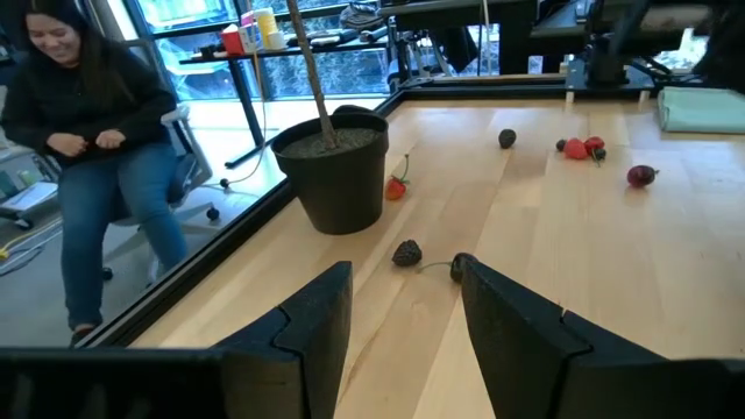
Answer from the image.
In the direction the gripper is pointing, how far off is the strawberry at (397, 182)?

328mm.

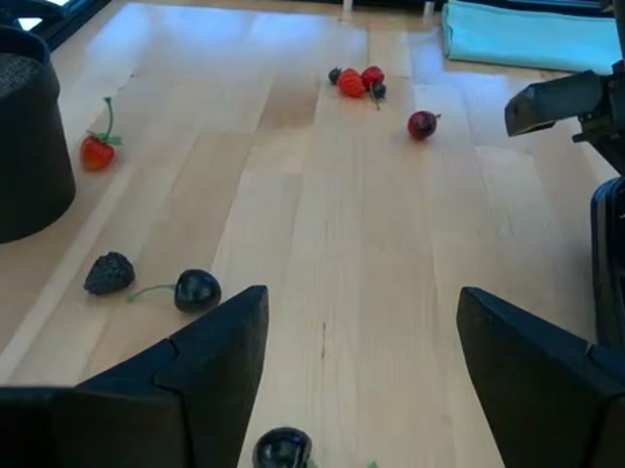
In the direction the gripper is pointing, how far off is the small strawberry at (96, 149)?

226mm.

